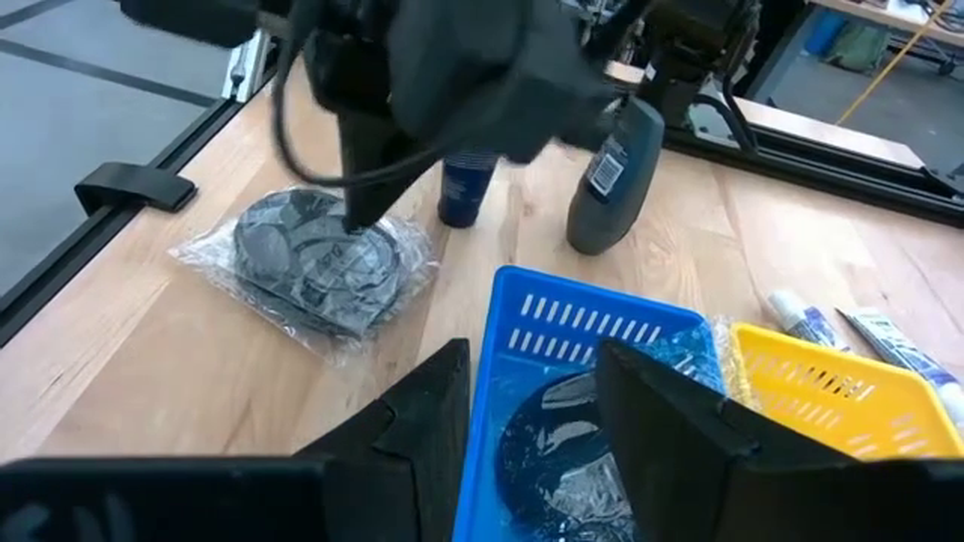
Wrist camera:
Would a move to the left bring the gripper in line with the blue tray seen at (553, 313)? no
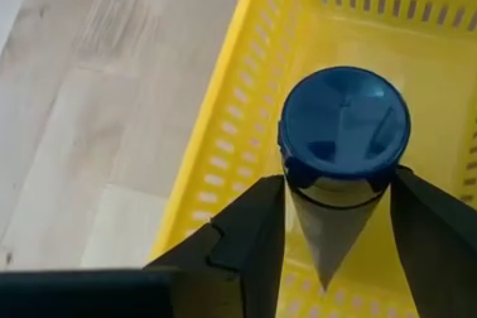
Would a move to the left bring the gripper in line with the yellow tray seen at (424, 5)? no
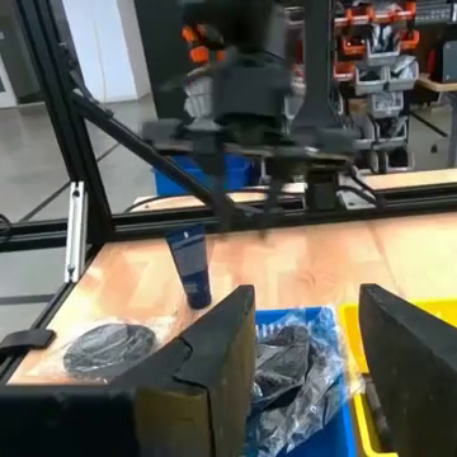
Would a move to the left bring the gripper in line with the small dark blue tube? yes
